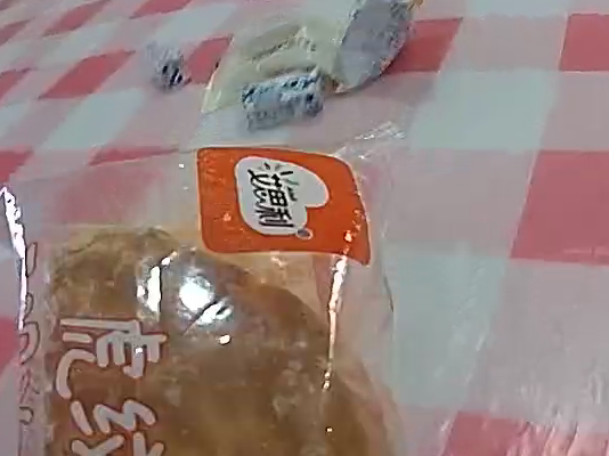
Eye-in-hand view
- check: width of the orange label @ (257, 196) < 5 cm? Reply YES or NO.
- YES
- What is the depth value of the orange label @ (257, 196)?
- I'd say 4.2 in.
